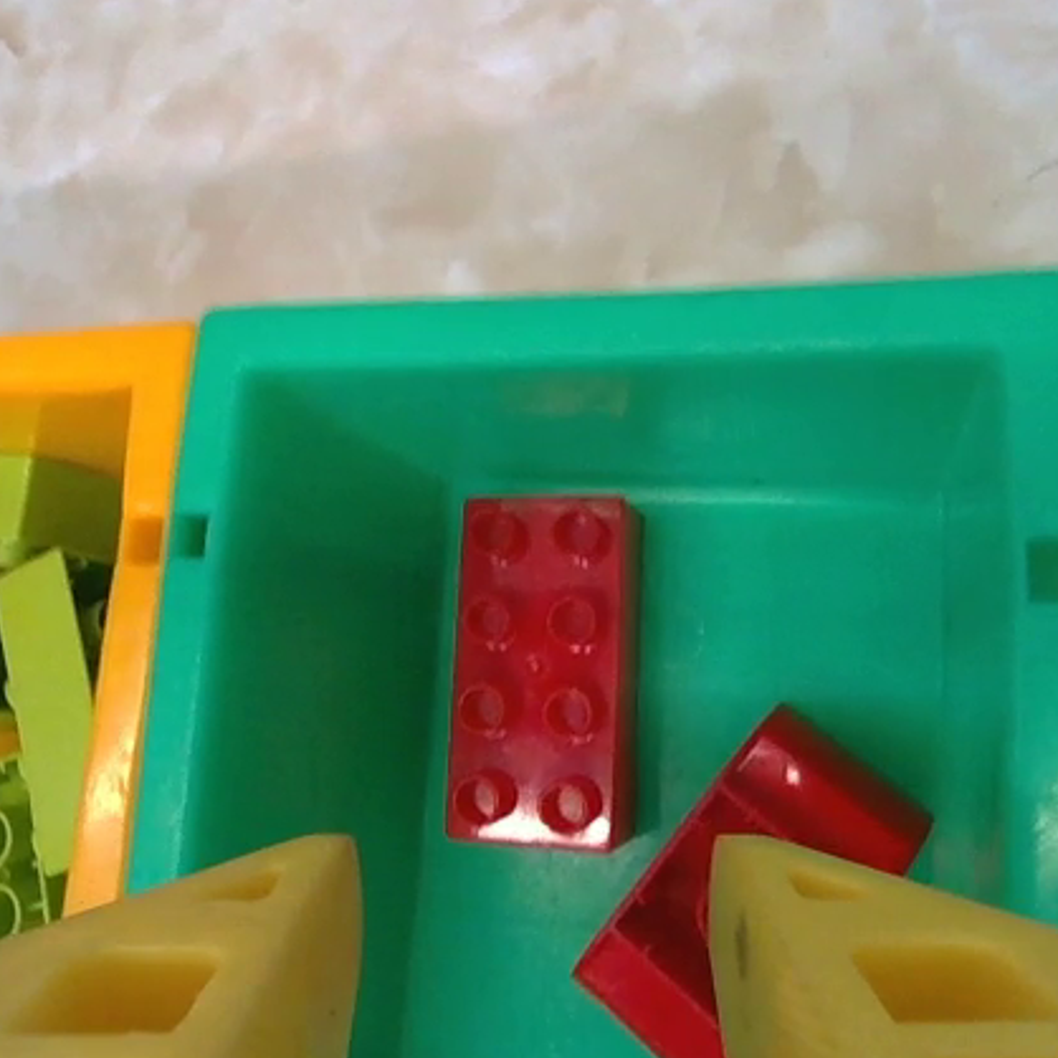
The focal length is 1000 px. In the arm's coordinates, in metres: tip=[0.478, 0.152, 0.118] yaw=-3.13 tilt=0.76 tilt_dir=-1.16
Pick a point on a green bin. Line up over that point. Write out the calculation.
Green bin: at (833, 398)
Spot straight below the gripper: (697, 823)
Offset right in the picture ≈ 0.029 m
Offset up in the picture ≈ 0.058 m
Picture right, in the arm's axes = (cos(yaw), sin(yaw)) = (cos(-3.13), sin(-3.13)) = (-1.000, -0.012)
Picture up, in the arm's axes = (-sin(yaw), cos(yaw)) = (0.012, -1.000)
Move = offset right * picture right + offset up * picture up = 0.029 * (-1.000, -0.012) + 0.058 * (0.012, -1.000) = (-0.028, -0.058) m
Goal = tip + move = (0.478, 0.152) + (-0.028, -0.058) = (0.450, 0.094) m
Length of the move = sqrt((-0.028)^2 + (-0.058)^2) = 0.064 m
Lined up before the move (within 0.02 m)? 0.064 >= 0.02, so no
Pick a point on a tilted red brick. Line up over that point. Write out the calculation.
Tilted red brick: at (783, 811)
Spot straight below the gripper: (697, 823)
Offset right in the picture ≈ 0.015 m
Offset up in the picture ≈ 0.002 m
Picture right, in the arm's axes = (cos(yaw), sin(yaw)) = (cos(-3.13), sin(-3.13)) = (-1.000, -0.012)
Picture up, in the arm's axes = (-sin(yaw), cos(yaw)) = (0.012, -1.000)
Move = offset right * picture right + offset up * picture up = 0.015 * (-1.000, -0.012) + 0.002 * (0.012, -1.000) = (-0.015, -0.002) m
Goal = tip + move = (0.478, 0.152) + (-0.015, -0.002) = (0.463, 0.150) m
Length of the move = sqrt((-0.015)^2 + (-0.002)^2) = 0.015 m
Lined up before the move (within 0.02 m)? 0.015 < 0.02, so yes
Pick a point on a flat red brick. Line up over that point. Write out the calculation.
Flat red brick: at (547, 669)
Spot straight below the gripper: (697, 823)
Offset right in the picture ≈ -0.026 m
Offset up in the picture ≈ 0.026 m
Picture right, in the arm's axes = (cos(yaw), sin(yaw)) = (cos(-3.13), sin(-3.13)) = (-1.000, -0.012)
Picture up, in the arm's axes = (-sin(yaw), cos(yaw)) = (0.012, -1.000)
Move = offset right * picture right + offset up * picture up = -0.026 * (-1.000, -0.012) + 0.026 * (0.012, -1.000) = (0.026, -0.026) m
Goal = tip + move = (0.478, 0.152) + (0.026, -0.026) = (0.504, 0.126) m
Length of the move = sqrt(0.026^2 + (-0.026)^2) = 0.037 m
Lined up before the move (within 0.02 m)? 0.037 >= 0.02, so no
